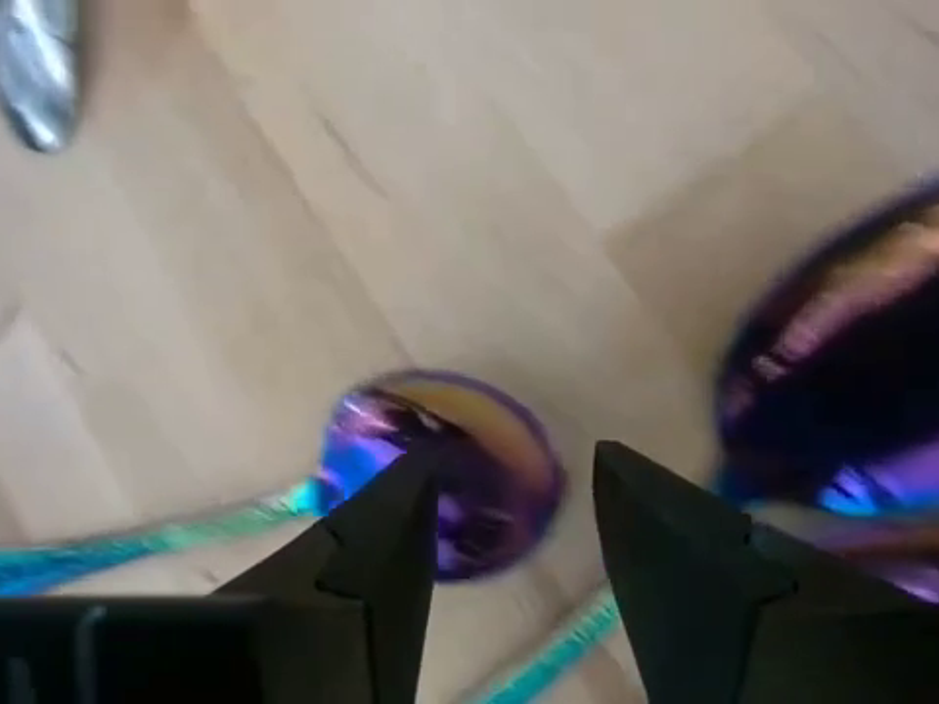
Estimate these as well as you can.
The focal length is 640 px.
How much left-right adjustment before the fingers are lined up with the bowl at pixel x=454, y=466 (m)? left 0.012 metres
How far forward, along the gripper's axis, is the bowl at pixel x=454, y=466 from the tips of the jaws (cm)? about 0.6 centimetres
